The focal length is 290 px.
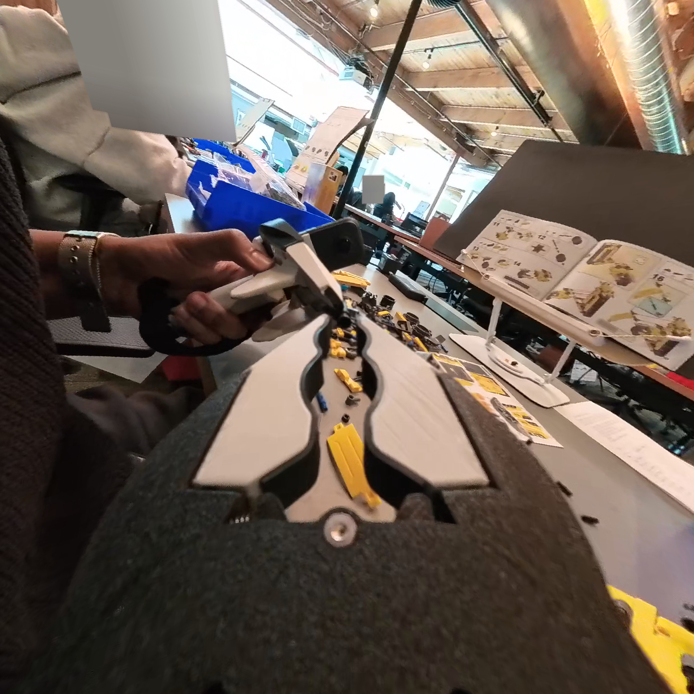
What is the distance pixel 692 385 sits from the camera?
4.101 feet

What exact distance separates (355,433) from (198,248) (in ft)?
0.598

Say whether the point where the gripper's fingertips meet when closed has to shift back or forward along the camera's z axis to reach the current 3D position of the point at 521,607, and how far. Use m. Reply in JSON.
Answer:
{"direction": "back", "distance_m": 0.109}

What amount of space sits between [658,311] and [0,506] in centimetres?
64.1

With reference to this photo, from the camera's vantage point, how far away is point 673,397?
135.9cm

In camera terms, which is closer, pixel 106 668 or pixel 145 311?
pixel 106 668

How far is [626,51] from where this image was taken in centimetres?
228.4

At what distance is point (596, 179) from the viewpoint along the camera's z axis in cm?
49.5

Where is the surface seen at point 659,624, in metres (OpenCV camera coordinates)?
(0.168, 0.149, 0.156)

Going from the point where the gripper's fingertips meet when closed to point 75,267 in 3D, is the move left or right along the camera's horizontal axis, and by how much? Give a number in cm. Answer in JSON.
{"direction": "left", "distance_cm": 19.7}

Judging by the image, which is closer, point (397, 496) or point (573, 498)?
point (397, 496)

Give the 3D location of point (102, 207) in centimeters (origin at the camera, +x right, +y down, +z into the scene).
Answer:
(-73.9, -42.1, 87.8)

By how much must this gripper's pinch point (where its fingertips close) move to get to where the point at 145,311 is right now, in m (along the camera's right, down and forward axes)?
(-0.149, -0.012, 0.063)

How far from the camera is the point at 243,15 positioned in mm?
4609

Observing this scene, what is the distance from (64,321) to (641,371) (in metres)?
1.919

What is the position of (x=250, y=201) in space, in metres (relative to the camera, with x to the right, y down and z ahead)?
(-0.182, -0.274, 0.549)

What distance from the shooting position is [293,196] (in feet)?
2.005

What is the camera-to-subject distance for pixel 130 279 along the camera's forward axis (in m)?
0.226

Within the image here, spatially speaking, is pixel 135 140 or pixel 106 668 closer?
pixel 106 668

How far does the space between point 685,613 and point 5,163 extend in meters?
0.535

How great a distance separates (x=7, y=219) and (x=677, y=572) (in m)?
0.555

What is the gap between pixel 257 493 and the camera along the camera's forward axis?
6.3cm

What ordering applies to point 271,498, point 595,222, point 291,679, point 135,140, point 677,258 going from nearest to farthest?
point 291,679 → point 271,498 → point 677,258 → point 595,222 → point 135,140

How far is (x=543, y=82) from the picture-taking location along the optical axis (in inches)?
112.20

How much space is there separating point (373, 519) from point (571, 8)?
413.3 centimetres

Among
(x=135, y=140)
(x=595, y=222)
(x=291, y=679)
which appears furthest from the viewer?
(x=135, y=140)

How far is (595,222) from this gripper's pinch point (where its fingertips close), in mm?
547
